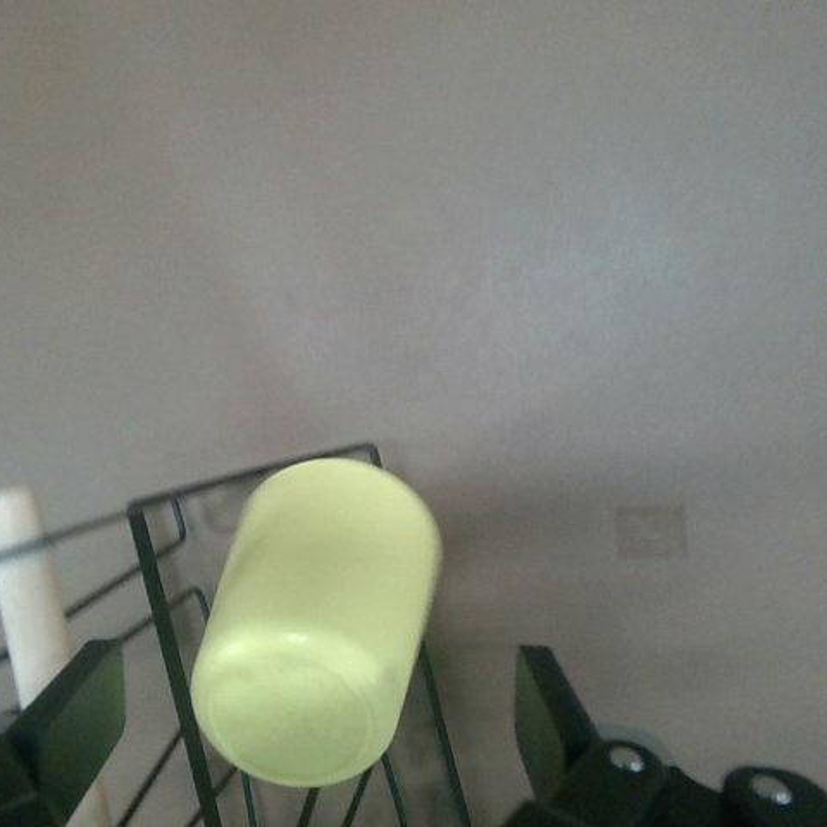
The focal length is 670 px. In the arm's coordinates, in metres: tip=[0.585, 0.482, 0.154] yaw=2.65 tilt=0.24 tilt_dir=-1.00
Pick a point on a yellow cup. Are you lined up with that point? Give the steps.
Yellow cup: at (314, 636)
Spot straight below the gripper: (325, 658)
Error right in the picture ~ 0.000 m
Error up in the picture ~ 0.009 m
Picture right, in the arm's axes = (cos(yaw), sin(yaw)) = (cos(2.65), sin(2.65)) = (-0.882, 0.472)
Picture up, in the arm's axes = (-sin(yaw), cos(yaw)) = (-0.472, -0.882)
Move = error right * picture right + error up * picture up = 0.000 * (-0.882, 0.472) + 0.009 * (-0.472, -0.882) = (-0.004, -0.008) m
Goal = tip + move = (0.585, 0.482) + (-0.004, -0.008) = (0.581, 0.474) m
Length of the move = sqrt((-0.004)**2 + (-0.008)**2) = 0.009 m
Lined up (within 0.02 m)? 0.009 < 0.02, so yes
